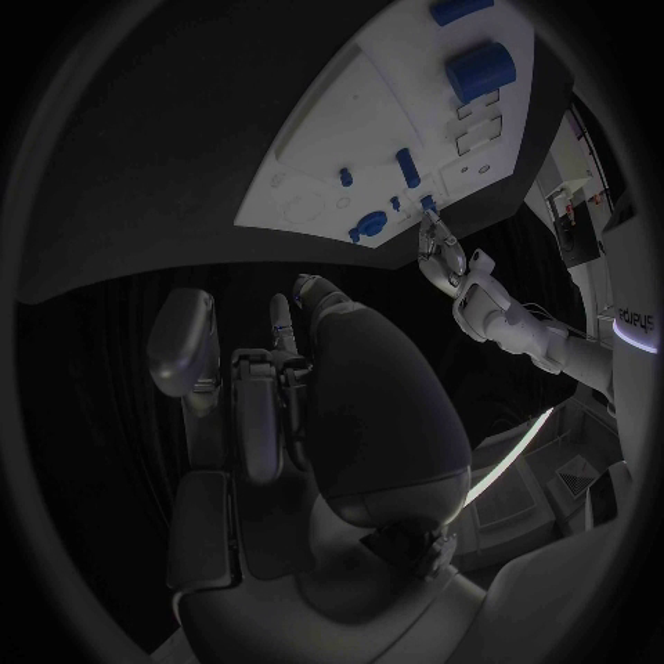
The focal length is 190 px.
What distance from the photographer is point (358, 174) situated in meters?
0.199

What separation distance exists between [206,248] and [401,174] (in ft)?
1.004

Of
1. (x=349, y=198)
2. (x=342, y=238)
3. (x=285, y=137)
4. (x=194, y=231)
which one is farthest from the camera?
(x=342, y=238)

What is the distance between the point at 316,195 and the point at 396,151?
4.59 inches

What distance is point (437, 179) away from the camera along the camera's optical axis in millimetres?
246

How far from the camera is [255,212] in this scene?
22.1 centimetres

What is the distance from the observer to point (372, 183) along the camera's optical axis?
0.745ft

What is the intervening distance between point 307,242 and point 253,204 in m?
0.173

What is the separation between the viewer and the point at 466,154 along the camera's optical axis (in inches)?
7.24

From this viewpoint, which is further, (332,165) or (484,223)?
(484,223)

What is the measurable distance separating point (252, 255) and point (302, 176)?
0.178 metres

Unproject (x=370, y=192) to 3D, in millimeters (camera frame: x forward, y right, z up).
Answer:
(257, 67, 175)

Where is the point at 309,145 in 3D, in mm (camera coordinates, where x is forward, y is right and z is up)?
(139, -17, 138)

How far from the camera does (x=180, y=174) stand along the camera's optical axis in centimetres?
12.4

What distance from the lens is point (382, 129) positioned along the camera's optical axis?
0.137m

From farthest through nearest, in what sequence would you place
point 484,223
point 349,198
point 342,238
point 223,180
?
point 484,223 > point 342,238 > point 349,198 > point 223,180

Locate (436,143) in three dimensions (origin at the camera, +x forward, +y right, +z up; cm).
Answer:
(17.2, 14.5, 20.0)

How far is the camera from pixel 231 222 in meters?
0.223

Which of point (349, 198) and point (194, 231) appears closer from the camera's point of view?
point (194, 231)

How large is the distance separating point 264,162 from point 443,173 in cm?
27.3

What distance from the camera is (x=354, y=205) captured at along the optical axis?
0.282 metres

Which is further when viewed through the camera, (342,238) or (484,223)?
(484,223)
